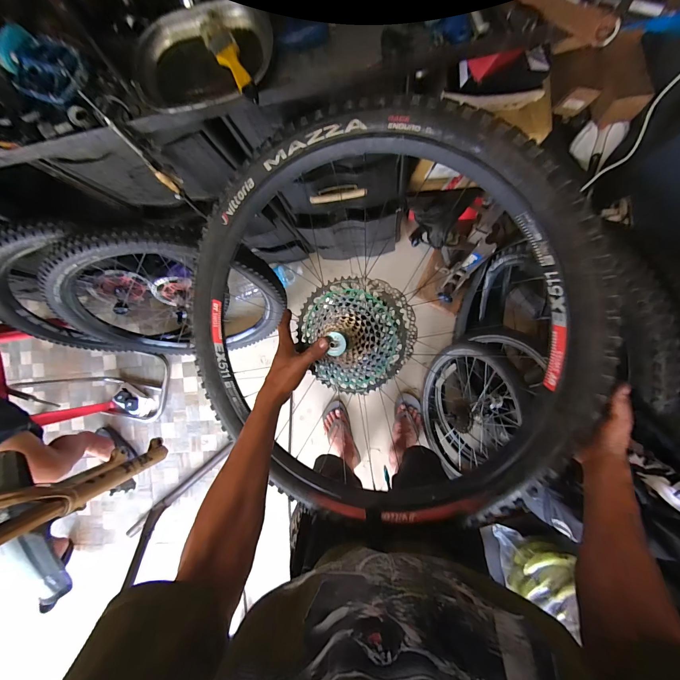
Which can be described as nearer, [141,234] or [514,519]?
[141,234]

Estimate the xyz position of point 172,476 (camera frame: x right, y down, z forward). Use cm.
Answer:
(-74.5, 60.7, 142.6)

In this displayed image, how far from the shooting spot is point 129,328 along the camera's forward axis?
1.34m

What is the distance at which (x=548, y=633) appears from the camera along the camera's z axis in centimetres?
25.6

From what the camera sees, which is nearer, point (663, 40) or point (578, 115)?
point (663, 40)

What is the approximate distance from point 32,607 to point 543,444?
106.5 centimetres

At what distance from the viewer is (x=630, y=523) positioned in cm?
40.5

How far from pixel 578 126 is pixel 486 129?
25.78 inches

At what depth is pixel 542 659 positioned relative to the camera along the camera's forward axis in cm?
24.4

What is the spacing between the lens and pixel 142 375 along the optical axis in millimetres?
1471

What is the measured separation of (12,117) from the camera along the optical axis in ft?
1.70

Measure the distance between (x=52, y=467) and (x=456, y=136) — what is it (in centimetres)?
138.2

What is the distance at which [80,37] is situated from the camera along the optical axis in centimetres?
50.2

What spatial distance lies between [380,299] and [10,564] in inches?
35.17

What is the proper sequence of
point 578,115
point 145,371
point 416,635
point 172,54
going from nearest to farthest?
point 416,635 < point 172,54 < point 578,115 < point 145,371

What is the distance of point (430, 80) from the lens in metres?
0.63

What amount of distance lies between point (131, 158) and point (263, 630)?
769 millimetres

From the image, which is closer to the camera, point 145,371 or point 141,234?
point 141,234

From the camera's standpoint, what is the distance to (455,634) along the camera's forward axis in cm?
24.9

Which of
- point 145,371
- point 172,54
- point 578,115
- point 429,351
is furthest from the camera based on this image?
point 145,371

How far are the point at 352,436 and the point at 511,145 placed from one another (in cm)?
111.1

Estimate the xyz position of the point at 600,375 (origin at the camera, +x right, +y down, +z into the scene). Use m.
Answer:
(0.336, 0.046, 0.413)

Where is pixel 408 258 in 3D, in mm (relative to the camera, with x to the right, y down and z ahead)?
(272, -322, 1261)
